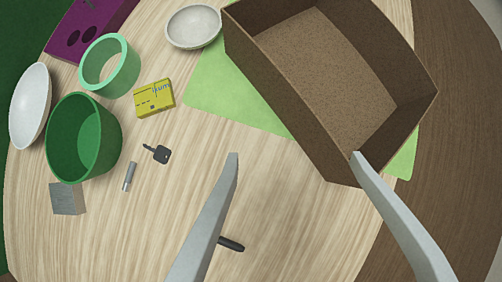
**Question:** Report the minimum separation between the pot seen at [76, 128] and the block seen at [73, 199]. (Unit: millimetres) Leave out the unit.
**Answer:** 18

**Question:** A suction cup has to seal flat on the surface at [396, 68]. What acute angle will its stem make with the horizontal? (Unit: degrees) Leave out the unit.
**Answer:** 0

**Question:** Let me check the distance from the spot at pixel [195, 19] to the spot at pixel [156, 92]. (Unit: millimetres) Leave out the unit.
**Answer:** 136

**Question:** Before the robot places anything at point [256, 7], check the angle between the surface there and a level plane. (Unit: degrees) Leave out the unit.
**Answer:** 90

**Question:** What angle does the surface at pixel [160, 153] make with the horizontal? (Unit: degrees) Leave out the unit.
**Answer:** 1

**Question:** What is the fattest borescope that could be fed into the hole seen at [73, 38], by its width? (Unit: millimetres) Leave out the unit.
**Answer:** 35

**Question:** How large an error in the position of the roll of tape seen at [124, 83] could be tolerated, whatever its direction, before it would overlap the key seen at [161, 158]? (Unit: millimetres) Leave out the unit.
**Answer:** 86

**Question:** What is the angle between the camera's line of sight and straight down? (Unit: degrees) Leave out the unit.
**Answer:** 6

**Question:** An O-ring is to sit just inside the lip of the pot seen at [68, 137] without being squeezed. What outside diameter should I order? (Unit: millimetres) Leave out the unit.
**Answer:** 114

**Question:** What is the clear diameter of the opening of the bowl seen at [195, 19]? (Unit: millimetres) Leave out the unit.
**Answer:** 79

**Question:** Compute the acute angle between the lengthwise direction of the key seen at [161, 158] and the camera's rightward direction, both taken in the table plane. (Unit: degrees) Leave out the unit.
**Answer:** 25

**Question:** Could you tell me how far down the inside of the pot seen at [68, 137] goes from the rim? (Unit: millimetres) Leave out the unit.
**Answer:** 63

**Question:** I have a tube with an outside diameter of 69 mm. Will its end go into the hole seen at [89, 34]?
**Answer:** nope

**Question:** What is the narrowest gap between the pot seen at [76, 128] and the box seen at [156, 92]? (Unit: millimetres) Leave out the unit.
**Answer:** 34

